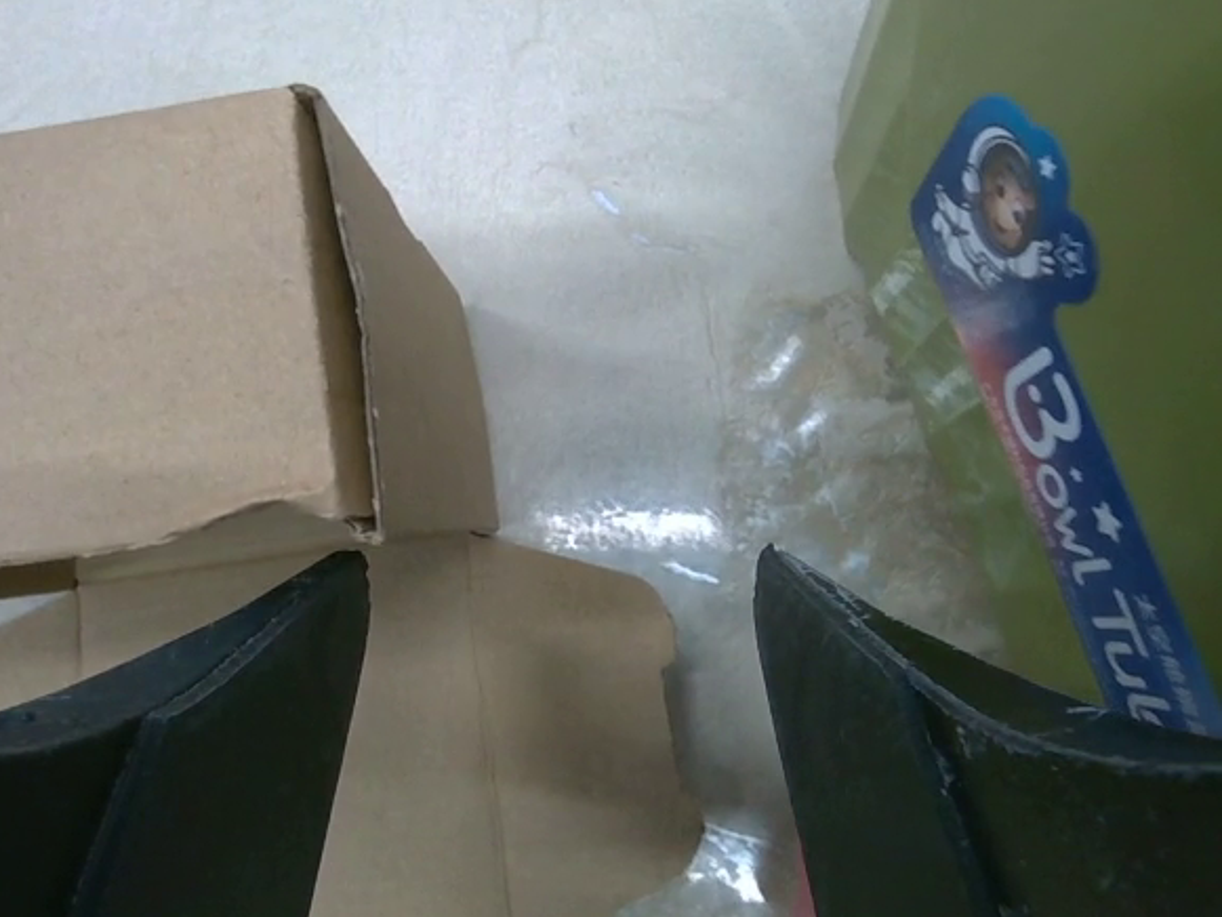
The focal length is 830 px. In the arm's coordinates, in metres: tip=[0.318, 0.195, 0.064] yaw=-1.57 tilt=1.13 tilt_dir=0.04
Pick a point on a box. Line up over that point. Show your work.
Box: at (177, 375)
Spot straight below the gripper: (581, 598)
Error right in the image ≈ -0.042 m
Error up in the image ≈ 0.018 m
Image right, in the arm's axes = (cos(yaw), sin(yaw)) = (cos(-1.57), sin(-1.57)) = (0.001, -1.000)
Image up, in the arm's axes = (-sin(yaw), cos(yaw)) = (1.000, 0.001)
Move = error right · image right + error up · image up = -0.042 · (0.001, -1.000) + 0.018 · (1.000, 0.001) = (0.018, 0.042) m
Goal = tip + move = (0.318, 0.195) + (0.018, 0.042) = (0.336, 0.237) m
Length of the move = √(0.018² + 0.042²) = 0.046 m
Already lined up (within 0.02 m)? 0.046 ≥ 0.02, so no
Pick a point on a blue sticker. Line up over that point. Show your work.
Blue sticker: at (1008, 253)
Spot straight below the gripper: (581, 598)
Error right in the image ≈ 0.067 m
Error up in the image ≈ 0.037 m
Image right, in the arm's axes = (cos(yaw), sin(yaw)) = (cos(-1.57), sin(-1.57)) = (0.001, -1.000)
Image up, in the arm's axes = (-sin(yaw), cos(yaw)) = (1.000, 0.001)
Move = error right · image right + error up · image up = 0.067 · (0.001, -1.000) + 0.037 · (1.000, 0.001) = (0.037, -0.067) m
Goal = tip + move = (0.318, 0.195) + (0.037, -0.067) = (0.355, 0.128) m
Length of the move = √(0.037² + (-0.067)²) = 0.077 m
Already lined up (within 0.02 m)? 0.077 ≥ 0.02, so no
